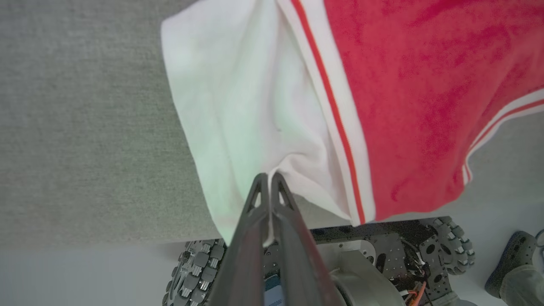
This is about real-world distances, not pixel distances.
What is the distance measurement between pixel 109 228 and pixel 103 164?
0.041 m

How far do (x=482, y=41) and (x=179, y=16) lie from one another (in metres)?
0.161

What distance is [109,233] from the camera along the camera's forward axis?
122 millimetres

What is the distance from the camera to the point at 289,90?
0.103 m

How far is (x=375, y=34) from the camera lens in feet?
0.336

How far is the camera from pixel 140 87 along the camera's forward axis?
102mm

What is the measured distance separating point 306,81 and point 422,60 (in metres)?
0.068

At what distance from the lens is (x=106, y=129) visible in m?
0.106

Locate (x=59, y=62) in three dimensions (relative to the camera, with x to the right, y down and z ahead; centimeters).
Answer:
(-9.9, -3.9, 9.2)

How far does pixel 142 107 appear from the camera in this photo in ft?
0.346

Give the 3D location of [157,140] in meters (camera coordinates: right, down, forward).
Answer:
(-0.062, -0.003, 0.113)

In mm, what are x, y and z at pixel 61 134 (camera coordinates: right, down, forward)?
(-108, -6, 103)

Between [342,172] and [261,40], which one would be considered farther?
[342,172]

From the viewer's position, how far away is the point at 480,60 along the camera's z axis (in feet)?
0.377

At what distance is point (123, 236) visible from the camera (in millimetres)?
124

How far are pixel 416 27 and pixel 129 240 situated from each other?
0.204m

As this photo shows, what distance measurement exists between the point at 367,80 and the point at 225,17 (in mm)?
76

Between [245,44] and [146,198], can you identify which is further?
[146,198]

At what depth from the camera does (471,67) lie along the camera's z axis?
0.380 feet

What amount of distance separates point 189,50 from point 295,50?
0.048 m
